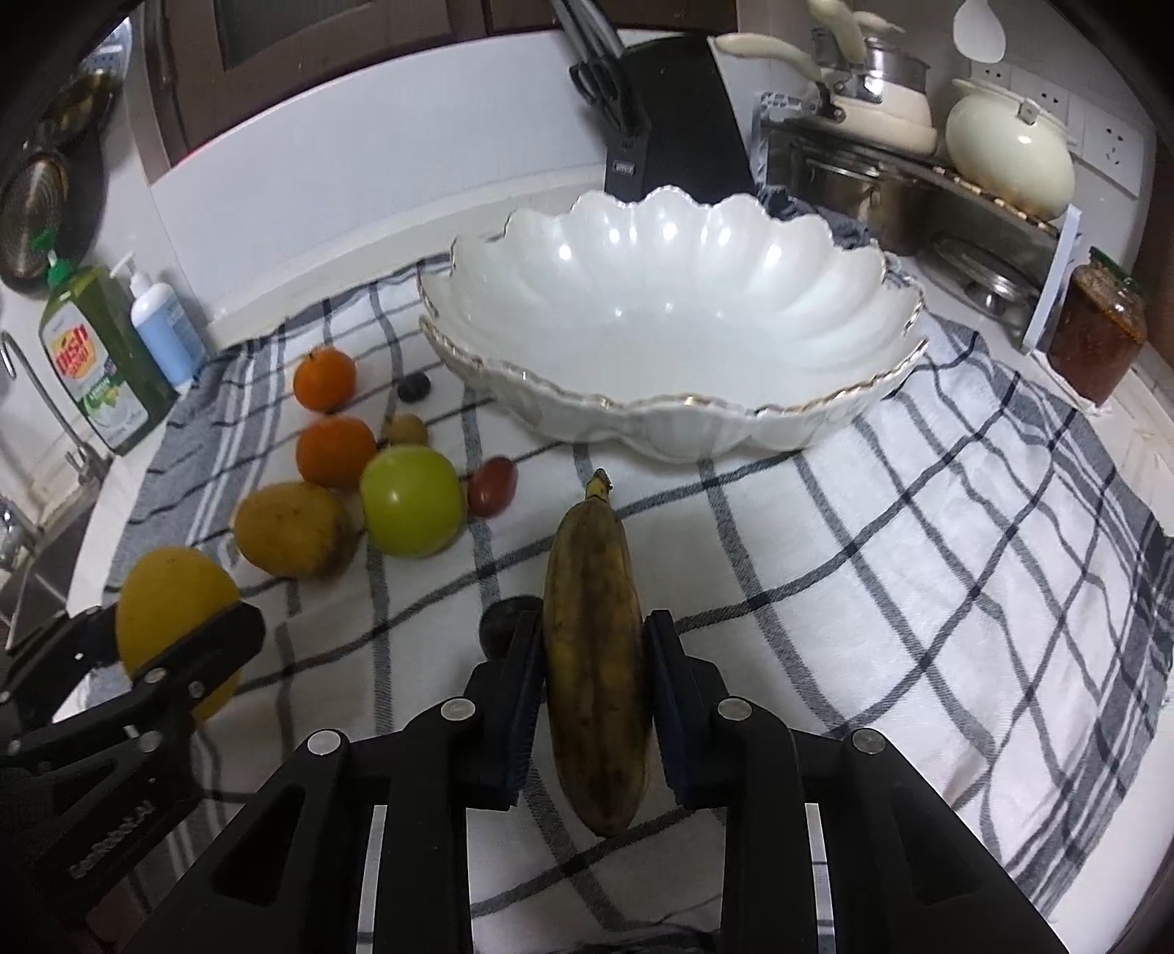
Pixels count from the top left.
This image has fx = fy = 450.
The brown-spotted banana seen at x=596, y=646 width? I need it in cm. Use a full sentence.
The estimated width of the brown-spotted banana seen at x=596, y=646 is 2 centimetres.

The brown-spotted banana seen at x=596, y=646 is how far from the camera? I need it in cm. Use a full sentence.
The brown-spotted banana seen at x=596, y=646 lies at roughly 10 centimetres from the camera.

Which one is closer up, the red fruit seen at x=492, y=485 or the empty white scalloped bowl seen at x=661, y=412? Use a full sentence.
Between the red fruit seen at x=492, y=485 and the empty white scalloped bowl seen at x=661, y=412, the lens is nearest to the empty white scalloped bowl.

